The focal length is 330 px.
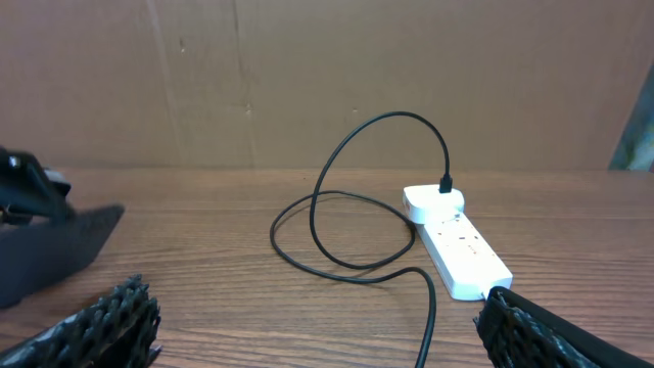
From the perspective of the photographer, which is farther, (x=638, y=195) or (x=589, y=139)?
(x=589, y=139)

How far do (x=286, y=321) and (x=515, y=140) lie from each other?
502mm

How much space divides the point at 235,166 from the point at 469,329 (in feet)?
1.593

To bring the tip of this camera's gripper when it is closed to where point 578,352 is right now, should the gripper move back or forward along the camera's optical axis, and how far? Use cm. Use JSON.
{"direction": "back", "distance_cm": 3.2}

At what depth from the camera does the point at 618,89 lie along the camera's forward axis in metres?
0.529

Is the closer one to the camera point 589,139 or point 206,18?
point 206,18

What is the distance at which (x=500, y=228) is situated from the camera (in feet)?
1.439

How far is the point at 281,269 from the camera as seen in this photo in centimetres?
37.8

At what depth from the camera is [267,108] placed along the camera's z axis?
23.08 inches

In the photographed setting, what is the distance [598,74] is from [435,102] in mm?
252

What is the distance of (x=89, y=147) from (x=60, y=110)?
0.080 m

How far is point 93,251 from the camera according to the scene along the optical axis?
30.3cm

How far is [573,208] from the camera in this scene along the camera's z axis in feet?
1.569

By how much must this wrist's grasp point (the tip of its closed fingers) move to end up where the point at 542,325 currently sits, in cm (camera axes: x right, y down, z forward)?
(4.9, -0.3, -2.2)

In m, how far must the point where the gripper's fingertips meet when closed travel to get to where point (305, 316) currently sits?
0.244

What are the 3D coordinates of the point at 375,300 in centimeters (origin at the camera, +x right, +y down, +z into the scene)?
(5.2, 11.8, 33.4)

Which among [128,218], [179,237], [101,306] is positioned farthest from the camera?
[128,218]

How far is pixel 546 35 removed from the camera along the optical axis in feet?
1.650

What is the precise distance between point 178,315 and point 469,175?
0.500 m

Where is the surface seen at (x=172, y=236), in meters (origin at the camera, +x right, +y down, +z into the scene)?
(-0.204, 0.072, 0.443)

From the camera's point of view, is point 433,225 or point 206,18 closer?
point 433,225

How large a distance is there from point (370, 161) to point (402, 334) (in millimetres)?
366

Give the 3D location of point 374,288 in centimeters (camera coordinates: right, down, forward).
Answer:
(5.3, 11.2, 34.8)

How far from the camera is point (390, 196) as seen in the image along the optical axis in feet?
1.721

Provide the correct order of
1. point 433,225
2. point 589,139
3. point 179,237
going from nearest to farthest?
point 433,225 → point 179,237 → point 589,139

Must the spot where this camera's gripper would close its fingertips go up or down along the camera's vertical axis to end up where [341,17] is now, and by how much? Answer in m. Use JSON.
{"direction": "up", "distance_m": 0.291}

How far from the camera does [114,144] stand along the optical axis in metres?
0.639
